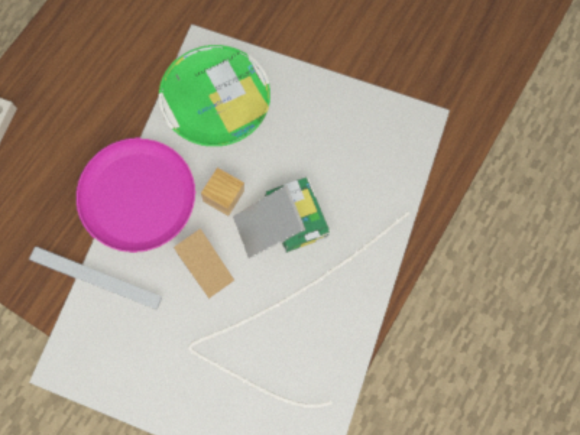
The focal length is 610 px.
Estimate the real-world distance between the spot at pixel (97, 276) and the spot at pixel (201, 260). approx. 15.0 cm
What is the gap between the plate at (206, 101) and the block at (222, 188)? approx. 4.4 cm
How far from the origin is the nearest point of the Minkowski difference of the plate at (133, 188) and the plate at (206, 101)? approx. 2.6 cm
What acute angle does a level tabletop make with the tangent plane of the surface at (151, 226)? approx. 0 deg
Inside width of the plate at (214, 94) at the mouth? approx. 16.5 cm
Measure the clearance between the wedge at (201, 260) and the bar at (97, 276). approx. 5.3 cm
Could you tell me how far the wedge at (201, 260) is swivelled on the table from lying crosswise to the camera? approx. 53 deg
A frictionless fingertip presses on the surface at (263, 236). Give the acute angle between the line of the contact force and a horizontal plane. approx. 50 deg
